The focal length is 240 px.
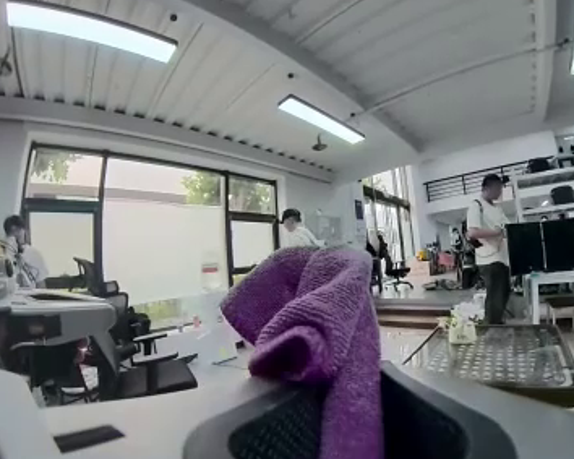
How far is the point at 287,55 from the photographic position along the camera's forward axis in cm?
183.7

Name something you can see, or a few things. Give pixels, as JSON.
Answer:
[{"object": "cloth", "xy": [321, 351]}]

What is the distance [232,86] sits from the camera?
8.194 feet

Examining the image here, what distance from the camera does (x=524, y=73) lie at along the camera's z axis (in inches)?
63.99

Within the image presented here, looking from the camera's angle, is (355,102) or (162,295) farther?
(162,295)

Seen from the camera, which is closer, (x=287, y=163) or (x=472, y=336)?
(x=472, y=336)

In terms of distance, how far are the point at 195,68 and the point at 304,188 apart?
9.500 ft

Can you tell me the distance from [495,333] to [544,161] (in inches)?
109.49

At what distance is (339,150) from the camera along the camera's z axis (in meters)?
4.046

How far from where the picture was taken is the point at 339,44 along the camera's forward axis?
1.882 meters

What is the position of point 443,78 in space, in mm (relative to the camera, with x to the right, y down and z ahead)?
(1545, -1664, 2029)

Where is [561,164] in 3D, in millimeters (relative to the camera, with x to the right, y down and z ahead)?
(3180, -882, 1718)

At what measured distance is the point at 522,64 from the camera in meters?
1.514

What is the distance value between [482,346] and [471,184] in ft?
18.398

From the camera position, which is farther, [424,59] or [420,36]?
[424,59]

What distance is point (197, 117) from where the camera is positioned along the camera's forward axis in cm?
304.5

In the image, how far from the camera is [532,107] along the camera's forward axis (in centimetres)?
210.6

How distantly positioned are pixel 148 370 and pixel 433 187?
6388 mm
